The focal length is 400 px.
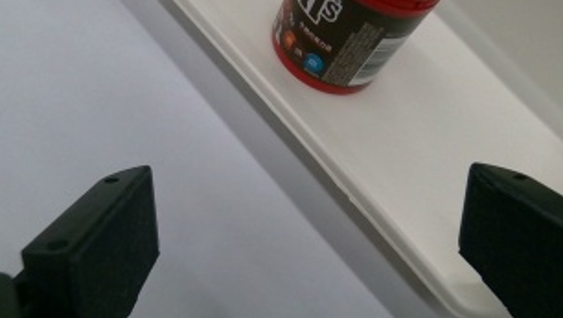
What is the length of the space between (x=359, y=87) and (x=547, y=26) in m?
0.150

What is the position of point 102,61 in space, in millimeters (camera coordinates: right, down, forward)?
(-83, -45, 183)

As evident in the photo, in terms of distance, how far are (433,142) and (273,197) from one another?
107 mm

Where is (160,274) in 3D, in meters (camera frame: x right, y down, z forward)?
(-0.046, 0.044, 0.152)

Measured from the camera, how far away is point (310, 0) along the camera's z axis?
18.1 centimetres

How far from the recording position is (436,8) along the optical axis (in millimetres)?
292

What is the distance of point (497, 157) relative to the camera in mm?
245

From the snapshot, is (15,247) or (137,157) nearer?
(15,247)

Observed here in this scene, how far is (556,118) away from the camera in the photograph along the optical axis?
280mm

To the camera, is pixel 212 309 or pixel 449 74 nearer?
pixel 212 309

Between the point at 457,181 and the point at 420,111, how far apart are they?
4.6cm

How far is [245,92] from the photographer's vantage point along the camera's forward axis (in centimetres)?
20.3

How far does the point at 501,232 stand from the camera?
0.273 ft

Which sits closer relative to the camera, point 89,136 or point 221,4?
point 89,136

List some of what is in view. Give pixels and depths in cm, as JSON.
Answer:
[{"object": "can", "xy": [359, 8], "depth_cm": 16.8}, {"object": "tray", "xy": [473, 122], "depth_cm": 25.2}]

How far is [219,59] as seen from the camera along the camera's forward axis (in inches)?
8.15

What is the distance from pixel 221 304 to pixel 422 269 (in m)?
0.082

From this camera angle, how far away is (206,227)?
16.6cm
